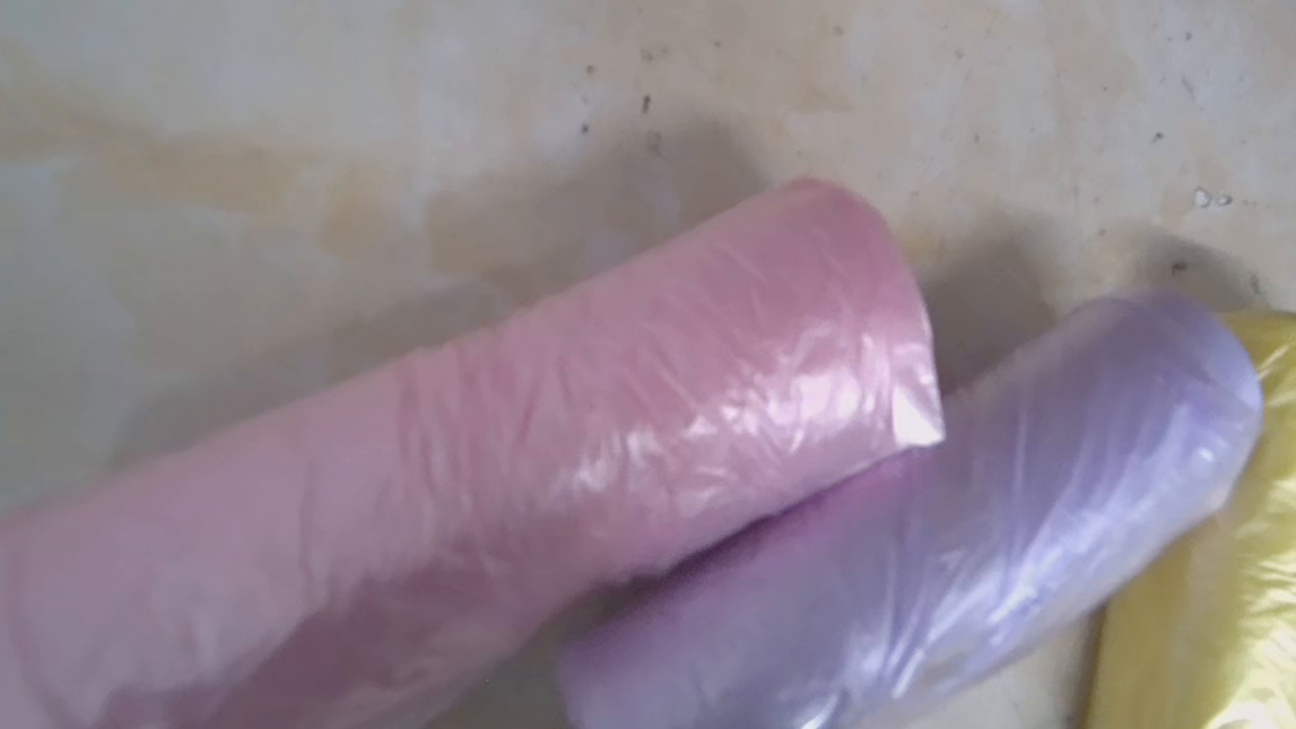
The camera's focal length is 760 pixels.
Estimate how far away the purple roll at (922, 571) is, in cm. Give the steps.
Actual size ≈ 2.6 cm
Edges: (856, 476), (993, 674)
Size in pixels = √((993 − 856)² + (674 − 476)²) = 241 px
Depth = focal length × actual size / size in pixels = 760 × 2.6 / 241 = 8.2 cm
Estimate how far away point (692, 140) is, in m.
0.112
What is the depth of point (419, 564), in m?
0.074
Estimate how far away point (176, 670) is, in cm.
6.7
